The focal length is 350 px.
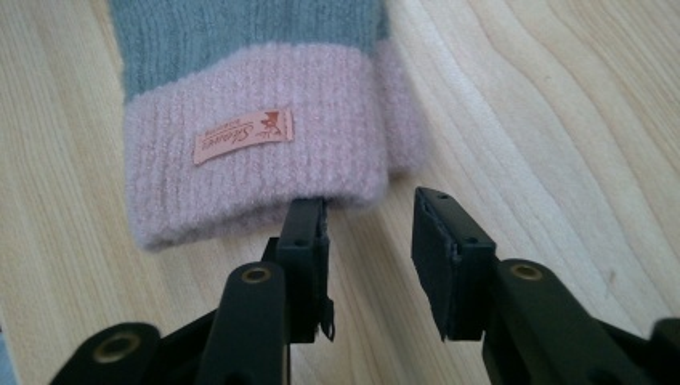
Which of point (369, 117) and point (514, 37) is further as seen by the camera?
point (514, 37)

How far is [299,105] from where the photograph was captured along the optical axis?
113mm

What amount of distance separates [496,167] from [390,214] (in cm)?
4.3

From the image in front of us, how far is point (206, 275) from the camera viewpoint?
5.28 inches

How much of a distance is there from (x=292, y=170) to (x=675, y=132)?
0.139m

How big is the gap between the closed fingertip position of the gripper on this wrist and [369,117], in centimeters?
3.1

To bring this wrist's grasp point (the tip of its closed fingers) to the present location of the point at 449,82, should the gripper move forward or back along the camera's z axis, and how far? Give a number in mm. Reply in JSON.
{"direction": "forward", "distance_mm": 24}

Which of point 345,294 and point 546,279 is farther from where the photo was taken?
point 345,294

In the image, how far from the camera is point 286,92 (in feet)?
0.375

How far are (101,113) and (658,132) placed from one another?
0.721 feet

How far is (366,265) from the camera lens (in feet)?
0.425

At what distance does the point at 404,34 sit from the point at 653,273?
125 mm

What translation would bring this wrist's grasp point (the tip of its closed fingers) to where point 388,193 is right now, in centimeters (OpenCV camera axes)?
(1.0, -0.6, 2.1)

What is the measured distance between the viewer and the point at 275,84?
115mm

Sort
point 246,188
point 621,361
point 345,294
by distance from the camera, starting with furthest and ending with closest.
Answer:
1. point 345,294
2. point 246,188
3. point 621,361

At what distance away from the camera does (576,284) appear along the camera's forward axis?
0.122m

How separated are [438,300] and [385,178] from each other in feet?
0.120

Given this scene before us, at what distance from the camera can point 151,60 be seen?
5.13 inches

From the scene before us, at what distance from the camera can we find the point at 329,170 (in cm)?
10.5

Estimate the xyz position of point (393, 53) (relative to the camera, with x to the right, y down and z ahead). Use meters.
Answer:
(0.022, -0.055, 0.139)

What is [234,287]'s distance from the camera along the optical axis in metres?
0.063

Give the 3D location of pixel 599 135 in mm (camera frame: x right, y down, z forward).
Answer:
(96, -21, 128)

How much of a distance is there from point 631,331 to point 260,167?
0.448 feet

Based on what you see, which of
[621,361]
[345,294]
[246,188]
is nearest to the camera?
[621,361]

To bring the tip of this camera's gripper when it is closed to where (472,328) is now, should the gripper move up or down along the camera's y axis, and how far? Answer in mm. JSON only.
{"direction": "down", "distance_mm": 23}

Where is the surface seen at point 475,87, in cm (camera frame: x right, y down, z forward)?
(5.3, -4.1, 13.5)

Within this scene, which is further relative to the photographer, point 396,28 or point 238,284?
point 396,28
